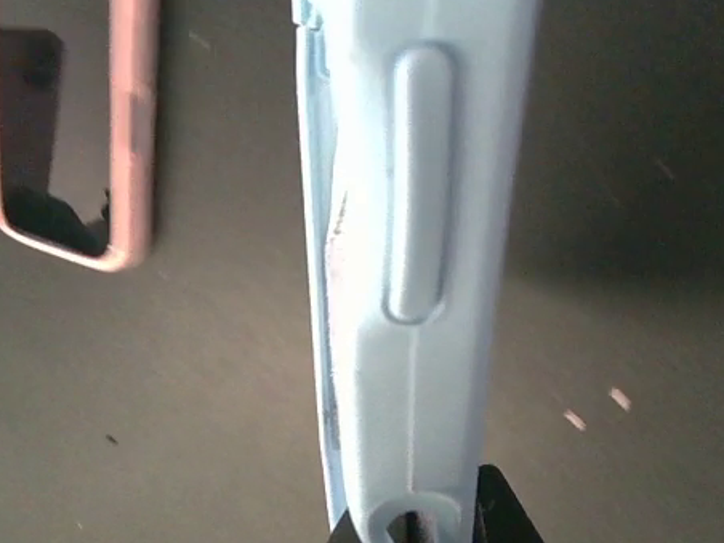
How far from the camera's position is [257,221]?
0.21 metres

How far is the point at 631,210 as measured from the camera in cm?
14.7

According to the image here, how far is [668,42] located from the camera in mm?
136

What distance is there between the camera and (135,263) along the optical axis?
23.6 centimetres

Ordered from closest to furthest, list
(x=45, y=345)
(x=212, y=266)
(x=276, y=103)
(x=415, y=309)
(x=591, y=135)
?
1. (x=415, y=309)
2. (x=591, y=135)
3. (x=276, y=103)
4. (x=212, y=266)
5. (x=45, y=345)

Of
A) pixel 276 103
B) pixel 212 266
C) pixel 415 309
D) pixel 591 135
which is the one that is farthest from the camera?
pixel 212 266

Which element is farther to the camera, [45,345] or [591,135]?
[45,345]

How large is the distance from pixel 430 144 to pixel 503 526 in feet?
0.16

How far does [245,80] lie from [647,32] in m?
0.12

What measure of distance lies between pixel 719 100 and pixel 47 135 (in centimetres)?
22.0

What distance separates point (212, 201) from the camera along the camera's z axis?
0.707ft

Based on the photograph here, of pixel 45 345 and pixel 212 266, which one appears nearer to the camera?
pixel 212 266

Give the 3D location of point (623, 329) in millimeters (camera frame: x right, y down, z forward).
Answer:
(66, 15, 153)

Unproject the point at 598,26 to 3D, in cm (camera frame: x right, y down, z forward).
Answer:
(5.5, -5.7, 14.3)

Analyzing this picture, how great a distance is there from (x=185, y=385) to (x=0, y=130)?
121mm

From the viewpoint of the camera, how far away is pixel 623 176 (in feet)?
0.48

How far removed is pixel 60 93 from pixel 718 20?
0.21 m

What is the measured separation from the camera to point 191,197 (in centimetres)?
22.0

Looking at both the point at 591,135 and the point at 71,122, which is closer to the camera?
the point at 591,135

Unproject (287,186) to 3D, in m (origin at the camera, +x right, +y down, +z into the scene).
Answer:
(-0.023, -0.026, 0.198)

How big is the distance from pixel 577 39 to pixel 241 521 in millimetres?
202

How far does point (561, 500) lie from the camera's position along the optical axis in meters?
0.17

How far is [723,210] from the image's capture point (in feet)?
0.45
